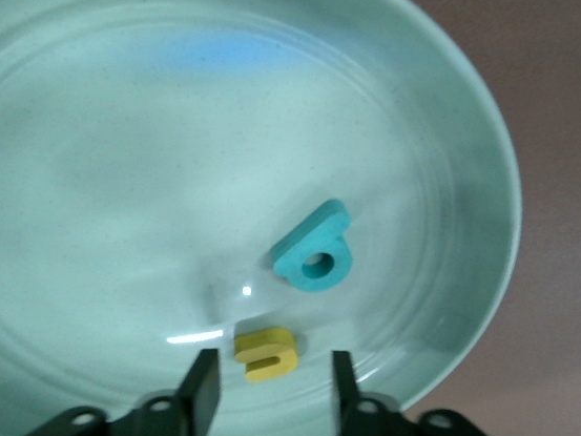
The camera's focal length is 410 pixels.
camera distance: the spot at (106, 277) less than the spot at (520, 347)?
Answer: yes
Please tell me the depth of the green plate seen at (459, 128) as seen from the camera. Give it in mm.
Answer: 108 millimeters
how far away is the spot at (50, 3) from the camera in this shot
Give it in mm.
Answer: 90 millimeters
